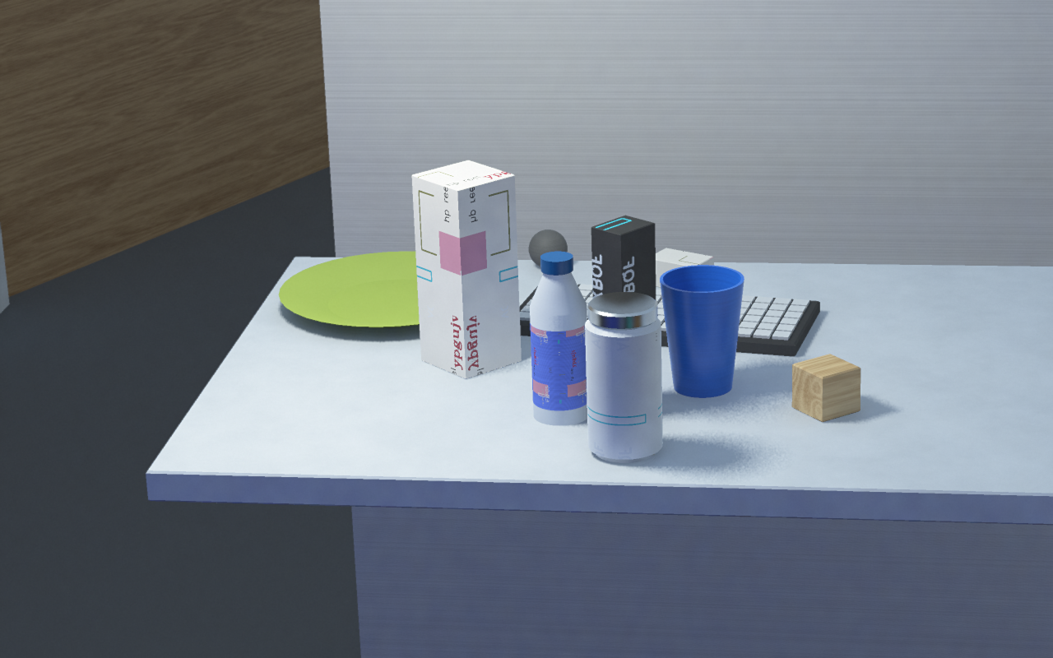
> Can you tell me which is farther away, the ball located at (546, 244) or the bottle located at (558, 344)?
The ball.
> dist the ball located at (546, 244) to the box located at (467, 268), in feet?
1.1 ft.
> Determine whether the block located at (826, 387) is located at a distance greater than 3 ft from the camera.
Yes.
